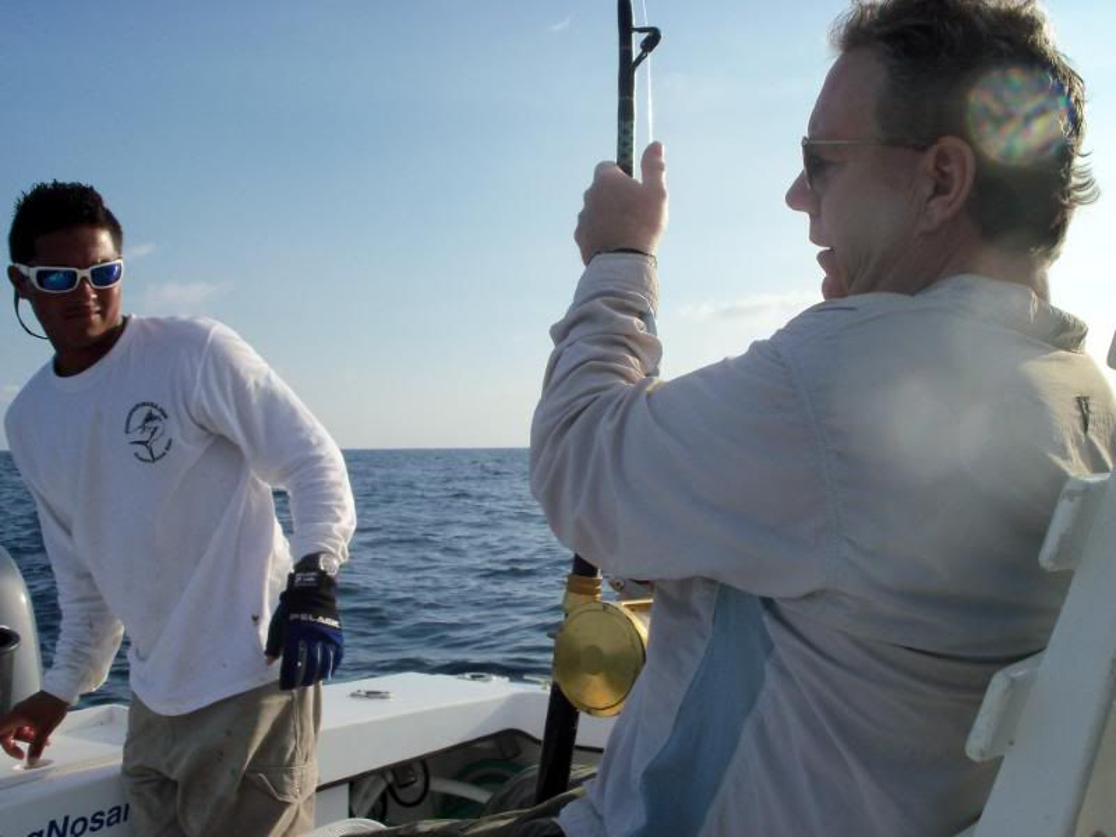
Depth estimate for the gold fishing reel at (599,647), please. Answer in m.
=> 1.58
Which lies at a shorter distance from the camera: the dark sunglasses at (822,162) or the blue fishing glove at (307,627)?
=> dark sunglasses
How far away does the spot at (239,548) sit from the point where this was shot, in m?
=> 2.25
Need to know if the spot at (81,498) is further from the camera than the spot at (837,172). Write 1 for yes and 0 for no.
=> 1
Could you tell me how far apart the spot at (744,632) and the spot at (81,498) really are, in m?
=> 1.31
